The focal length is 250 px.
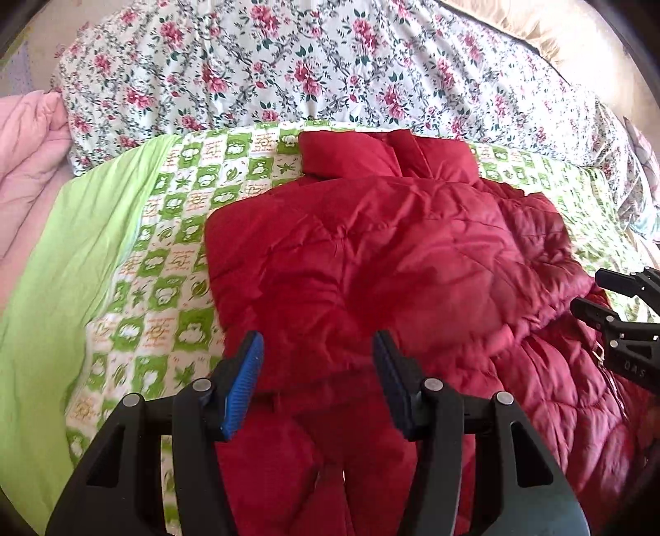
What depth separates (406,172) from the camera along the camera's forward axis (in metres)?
0.297

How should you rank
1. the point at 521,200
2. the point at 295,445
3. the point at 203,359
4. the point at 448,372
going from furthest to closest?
the point at 521,200
the point at 203,359
the point at 448,372
the point at 295,445

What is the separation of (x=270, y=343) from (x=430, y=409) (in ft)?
0.342

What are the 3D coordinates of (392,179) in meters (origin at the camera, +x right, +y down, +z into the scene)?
(0.061, -0.075, 0.197)

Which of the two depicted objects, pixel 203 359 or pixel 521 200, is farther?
pixel 521 200

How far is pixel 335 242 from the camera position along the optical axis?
16.9cm

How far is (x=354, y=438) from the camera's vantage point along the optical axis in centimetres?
13.2

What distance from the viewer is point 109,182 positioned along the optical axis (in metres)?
0.313

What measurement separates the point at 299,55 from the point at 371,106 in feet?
0.472

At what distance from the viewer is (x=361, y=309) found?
152 millimetres

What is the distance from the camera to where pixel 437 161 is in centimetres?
29.3

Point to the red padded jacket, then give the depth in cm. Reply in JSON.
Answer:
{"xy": [392, 248], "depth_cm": 16.2}

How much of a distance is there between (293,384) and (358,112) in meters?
0.399

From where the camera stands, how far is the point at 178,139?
0.335m

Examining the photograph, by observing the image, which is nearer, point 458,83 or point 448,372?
point 448,372

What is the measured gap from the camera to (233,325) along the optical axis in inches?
6.51

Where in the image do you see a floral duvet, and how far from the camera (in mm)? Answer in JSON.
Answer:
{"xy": [289, 62], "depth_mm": 279}

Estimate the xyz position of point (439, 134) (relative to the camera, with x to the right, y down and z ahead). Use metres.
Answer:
(0.225, -0.251, 0.386)

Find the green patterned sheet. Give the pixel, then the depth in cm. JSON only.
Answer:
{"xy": [173, 231], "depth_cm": 29.0}

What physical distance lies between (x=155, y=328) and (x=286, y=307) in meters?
0.155
